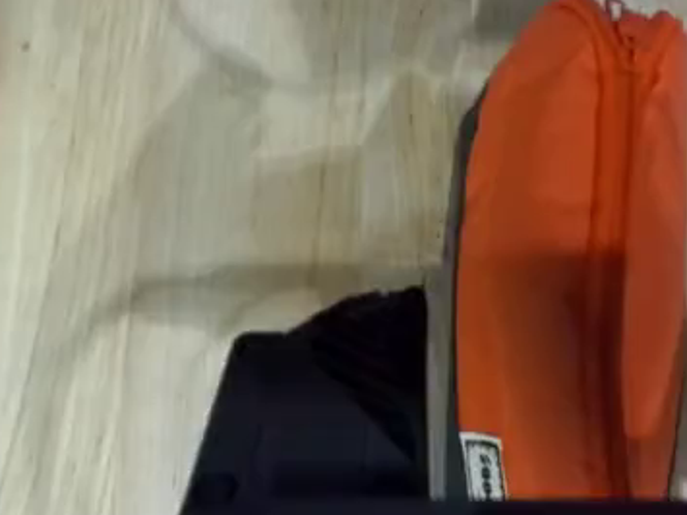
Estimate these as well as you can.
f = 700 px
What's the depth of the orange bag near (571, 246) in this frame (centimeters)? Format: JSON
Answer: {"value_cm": 20.1}
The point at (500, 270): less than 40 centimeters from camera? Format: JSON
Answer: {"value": true}
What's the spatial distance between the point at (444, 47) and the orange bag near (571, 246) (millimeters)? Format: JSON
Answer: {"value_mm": 141}
